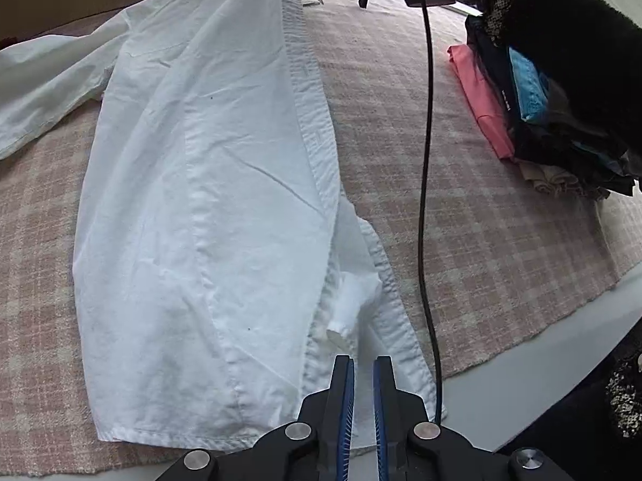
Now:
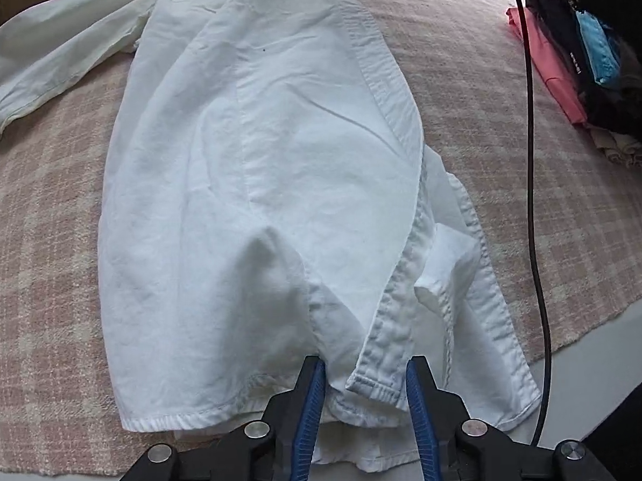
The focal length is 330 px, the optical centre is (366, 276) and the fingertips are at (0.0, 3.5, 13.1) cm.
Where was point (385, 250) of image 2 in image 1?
[299, 301]
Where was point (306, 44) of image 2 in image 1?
[249, 96]
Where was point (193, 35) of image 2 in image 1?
[148, 97]
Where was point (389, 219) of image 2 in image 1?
[303, 274]
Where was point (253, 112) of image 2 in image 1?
[199, 168]
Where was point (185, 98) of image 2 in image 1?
[141, 164]
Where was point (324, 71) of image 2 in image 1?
[262, 129]
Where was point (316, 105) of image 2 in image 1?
[251, 166]
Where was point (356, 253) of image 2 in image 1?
[275, 303]
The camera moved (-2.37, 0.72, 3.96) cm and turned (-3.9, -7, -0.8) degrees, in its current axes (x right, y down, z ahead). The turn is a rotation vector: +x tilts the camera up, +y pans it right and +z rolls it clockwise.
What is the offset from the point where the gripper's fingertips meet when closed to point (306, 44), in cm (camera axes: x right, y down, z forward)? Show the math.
Same point in image 1: (249, 96)
Lens distortion: too large to triangulate
Depth by eye ≈ 18.6 cm
Right of the camera ≈ -4.2 cm
Down from the camera ≈ -16.2 cm
Offset = (right, down, depth) − fingertips = (-4.2, -16.2, 18.6) − (0.0, 3.5, 13.1) = (-4.2, -19.7, 5.5) cm
Between the fingers? no
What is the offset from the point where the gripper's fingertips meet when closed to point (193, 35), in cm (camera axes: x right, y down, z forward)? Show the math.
Same point in image 1: (148, 97)
Lens distortion: too large to triangulate
Depth by eye ≈ 15.8 cm
Right of the camera ≈ -11.9 cm
Down from the camera ≈ -16.6 cm
Offset = (right, down, depth) − fingertips = (-11.9, -16.6, 15.8) − (0.0, 3.5, 13.1) = (-11.9, -20.1, 2.7) cm
Between the fingers? no
